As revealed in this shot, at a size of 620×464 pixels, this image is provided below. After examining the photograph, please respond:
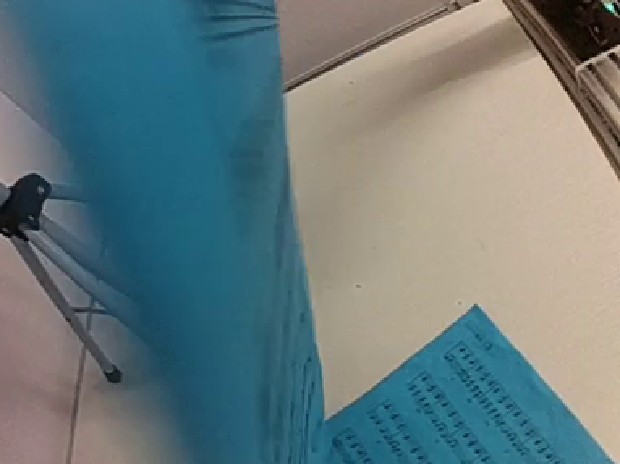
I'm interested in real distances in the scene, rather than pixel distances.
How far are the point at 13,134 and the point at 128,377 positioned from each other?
17.53 inches

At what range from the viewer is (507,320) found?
453 millimetres

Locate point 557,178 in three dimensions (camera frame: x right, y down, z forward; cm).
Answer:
(24.2, -5.2, 50.1)

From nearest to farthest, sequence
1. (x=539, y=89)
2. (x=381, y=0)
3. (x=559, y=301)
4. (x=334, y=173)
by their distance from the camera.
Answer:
(x=559, y=301) → (x=539, y=89) → (x=334, y=173) → (x=381, y=0)

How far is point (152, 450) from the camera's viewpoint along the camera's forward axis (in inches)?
22.60

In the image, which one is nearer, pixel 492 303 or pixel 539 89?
pixel 492 303

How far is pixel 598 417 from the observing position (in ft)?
1.205

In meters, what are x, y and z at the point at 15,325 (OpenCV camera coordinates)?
(-0.402, 0.129, 0.673)

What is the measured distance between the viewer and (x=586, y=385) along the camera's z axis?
386 mm

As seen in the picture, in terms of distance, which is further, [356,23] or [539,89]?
[356,23]

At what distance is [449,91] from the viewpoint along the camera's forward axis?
0.646 metres

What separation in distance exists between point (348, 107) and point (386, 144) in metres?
0.107

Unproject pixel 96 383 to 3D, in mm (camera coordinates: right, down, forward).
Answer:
(-287, 206, 685)

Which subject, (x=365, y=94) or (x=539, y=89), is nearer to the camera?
(x=539, y=89)

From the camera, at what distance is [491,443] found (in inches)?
15.82

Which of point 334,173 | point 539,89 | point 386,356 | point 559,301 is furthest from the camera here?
point 334,173

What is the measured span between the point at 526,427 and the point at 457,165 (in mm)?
290

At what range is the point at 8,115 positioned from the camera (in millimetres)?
800

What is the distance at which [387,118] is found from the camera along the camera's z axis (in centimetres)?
67.3

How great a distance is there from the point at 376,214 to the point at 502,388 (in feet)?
0.805

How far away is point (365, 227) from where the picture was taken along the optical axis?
59.7cm

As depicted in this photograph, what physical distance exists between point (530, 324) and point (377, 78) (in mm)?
417

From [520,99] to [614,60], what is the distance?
0.119 meters
